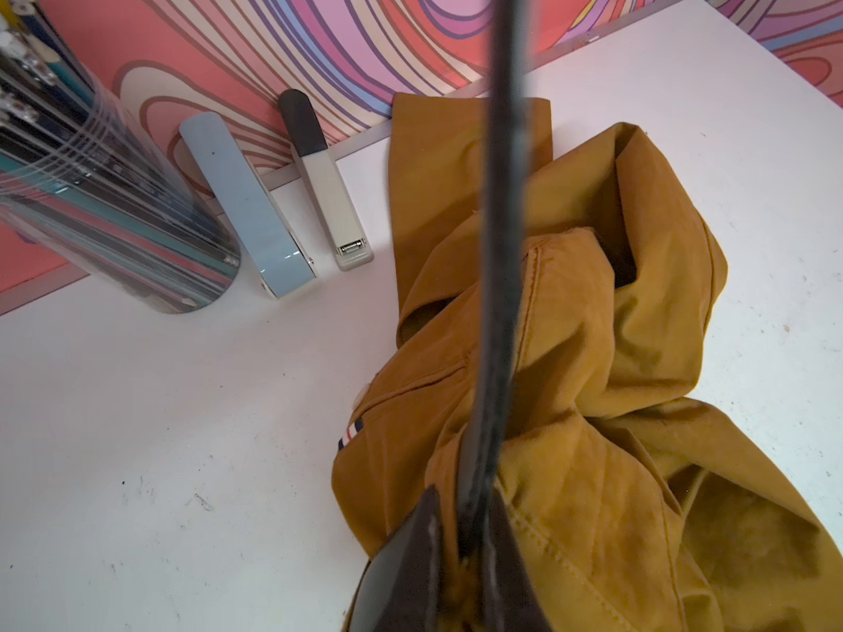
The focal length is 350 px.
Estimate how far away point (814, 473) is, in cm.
29.1
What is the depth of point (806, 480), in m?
0.29
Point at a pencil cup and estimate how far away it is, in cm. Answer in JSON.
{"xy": [103, 200], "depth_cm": 19.5}
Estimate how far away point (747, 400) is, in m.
0.31
